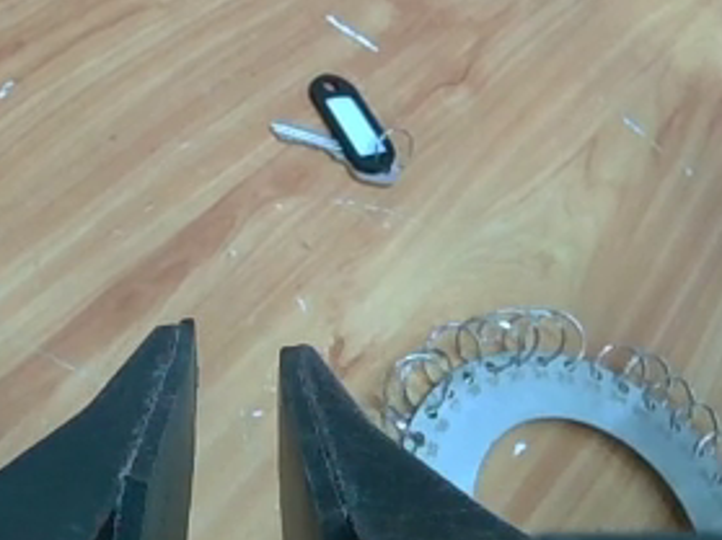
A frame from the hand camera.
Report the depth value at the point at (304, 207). 37.3 centimetres
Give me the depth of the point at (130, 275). 32.6 centimetres
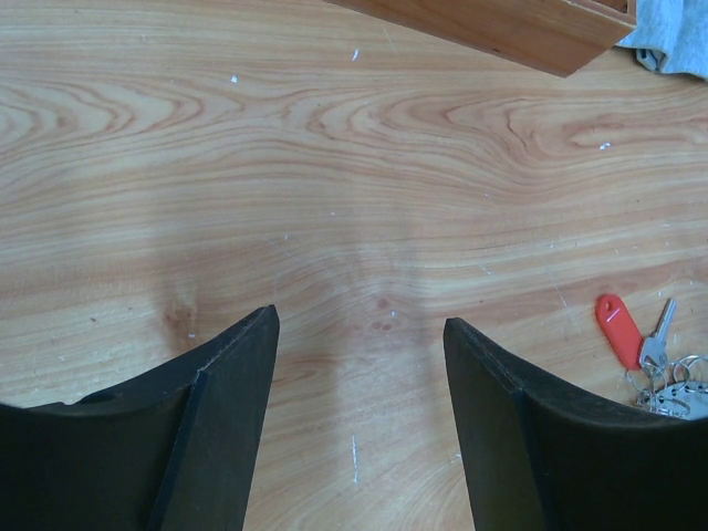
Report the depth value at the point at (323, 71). 21.7 centimetres
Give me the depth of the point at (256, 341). 12.0 centimetres
